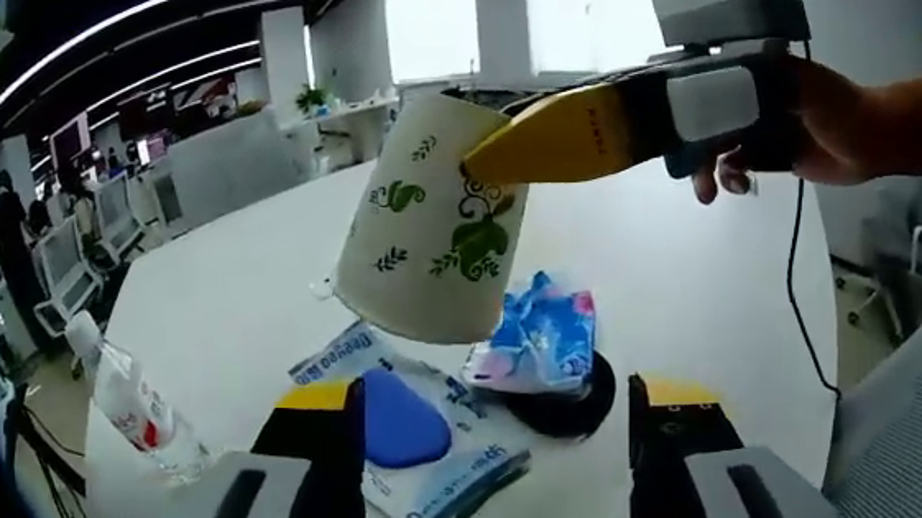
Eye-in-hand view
[request] If paint floods the photo upward from the bottom, does the blue-and-white packet at column 428, row 499 stay clear of it longer than the white paper cup?
[reply] no
[request] Would the camera flash's light be stronger by the time it reached the white paper cup than at the blue-and-white packet at column 428, row 499?
[reply] yes
[request] With only the camera's flash as light, would the blue-and-white packet at column 428, row 499 receive more flash light than the white paper cup?
[reply] no
